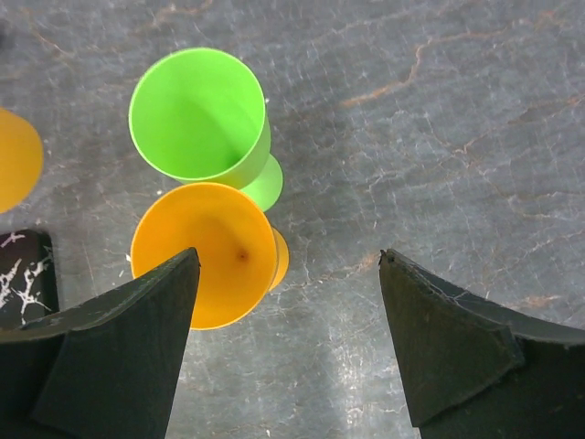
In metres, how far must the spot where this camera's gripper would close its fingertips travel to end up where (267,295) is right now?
0.217

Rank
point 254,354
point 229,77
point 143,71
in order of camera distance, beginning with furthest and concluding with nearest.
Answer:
point 143,71
point 254,354
point 229,77

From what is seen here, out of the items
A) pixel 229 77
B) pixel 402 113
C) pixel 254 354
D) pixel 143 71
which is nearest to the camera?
pixel 229 77

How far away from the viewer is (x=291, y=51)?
39.2 cm

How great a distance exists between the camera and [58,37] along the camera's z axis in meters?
0.412

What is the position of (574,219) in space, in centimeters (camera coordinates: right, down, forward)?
(27.9, -0.2, 34.9)

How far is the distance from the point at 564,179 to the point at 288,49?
0.317m

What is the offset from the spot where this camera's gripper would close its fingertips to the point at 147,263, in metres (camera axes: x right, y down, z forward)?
(-0.086, 0.009, 0.066)

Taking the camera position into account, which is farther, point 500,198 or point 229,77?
point 500,198

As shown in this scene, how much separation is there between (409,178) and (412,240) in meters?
0.064

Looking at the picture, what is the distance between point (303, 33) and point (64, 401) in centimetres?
41.2

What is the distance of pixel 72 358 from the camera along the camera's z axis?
63mm

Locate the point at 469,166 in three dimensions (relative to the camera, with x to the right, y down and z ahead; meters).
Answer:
(0.181, -0.055, 0.363)

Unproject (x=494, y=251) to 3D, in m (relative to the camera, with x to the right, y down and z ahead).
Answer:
(0.199, 0.030, 0.350)

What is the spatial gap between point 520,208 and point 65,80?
0.513 meters

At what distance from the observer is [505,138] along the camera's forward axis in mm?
364

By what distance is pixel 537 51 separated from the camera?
0.375 metres

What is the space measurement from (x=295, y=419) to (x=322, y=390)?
0.121 feet

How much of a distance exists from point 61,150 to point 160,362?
0.379 meters

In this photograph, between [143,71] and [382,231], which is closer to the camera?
[382,231]

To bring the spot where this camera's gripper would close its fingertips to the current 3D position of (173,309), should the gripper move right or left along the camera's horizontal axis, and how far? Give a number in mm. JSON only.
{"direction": "left", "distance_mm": 37}

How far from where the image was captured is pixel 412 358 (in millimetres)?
110

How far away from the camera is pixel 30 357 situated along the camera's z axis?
53 millimetres

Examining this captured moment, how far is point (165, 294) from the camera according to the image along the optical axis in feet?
0.358

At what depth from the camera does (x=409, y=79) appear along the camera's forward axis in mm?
379

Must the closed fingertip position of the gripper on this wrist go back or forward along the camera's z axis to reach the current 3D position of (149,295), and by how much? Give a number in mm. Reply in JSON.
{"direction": "back", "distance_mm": 52}
